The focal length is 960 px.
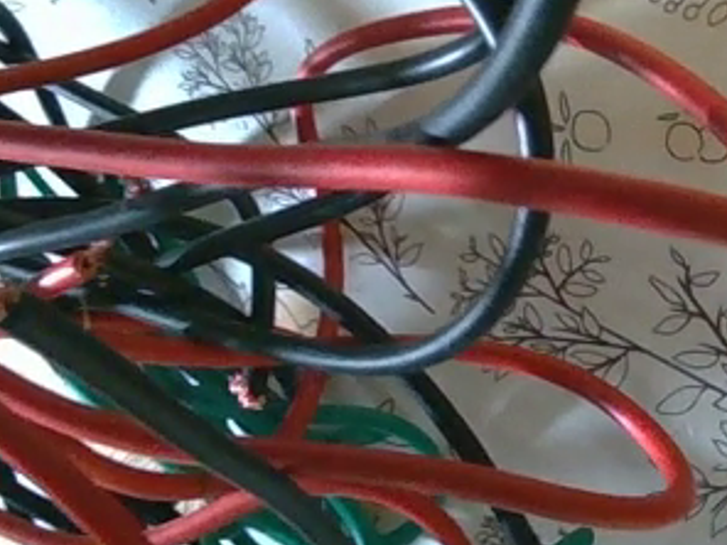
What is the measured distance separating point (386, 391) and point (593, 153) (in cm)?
4.8

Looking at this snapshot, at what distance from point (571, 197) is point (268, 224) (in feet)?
0.240

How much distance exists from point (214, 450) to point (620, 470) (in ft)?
0.234

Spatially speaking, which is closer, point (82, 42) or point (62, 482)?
point (62, 482)

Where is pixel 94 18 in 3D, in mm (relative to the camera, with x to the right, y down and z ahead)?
(-44, -42, 160)

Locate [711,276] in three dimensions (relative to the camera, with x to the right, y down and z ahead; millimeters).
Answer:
(47, 1, 126)

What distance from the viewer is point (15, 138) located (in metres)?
0.079

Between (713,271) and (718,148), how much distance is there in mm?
17

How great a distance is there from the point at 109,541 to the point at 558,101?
81mm

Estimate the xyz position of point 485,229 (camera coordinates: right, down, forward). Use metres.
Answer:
(0.018, -0.006, 0.138)

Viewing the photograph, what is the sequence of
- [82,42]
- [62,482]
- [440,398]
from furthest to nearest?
[82,42] > [440,398] > [62,482]

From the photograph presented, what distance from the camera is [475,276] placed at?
0.461ft

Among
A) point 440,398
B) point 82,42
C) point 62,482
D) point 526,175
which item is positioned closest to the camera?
point 526,175

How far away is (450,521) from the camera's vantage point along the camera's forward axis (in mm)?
135

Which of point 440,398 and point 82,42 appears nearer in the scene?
point 440,398

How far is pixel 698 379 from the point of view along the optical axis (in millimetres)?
130

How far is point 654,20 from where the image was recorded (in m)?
0.123

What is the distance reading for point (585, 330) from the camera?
5.32 inches

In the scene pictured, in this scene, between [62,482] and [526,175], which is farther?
[62,482]

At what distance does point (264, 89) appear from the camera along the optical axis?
0.132 meters

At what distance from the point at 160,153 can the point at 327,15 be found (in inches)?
2.99

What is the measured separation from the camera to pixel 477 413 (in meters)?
0.144

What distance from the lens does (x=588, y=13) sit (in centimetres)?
12.7
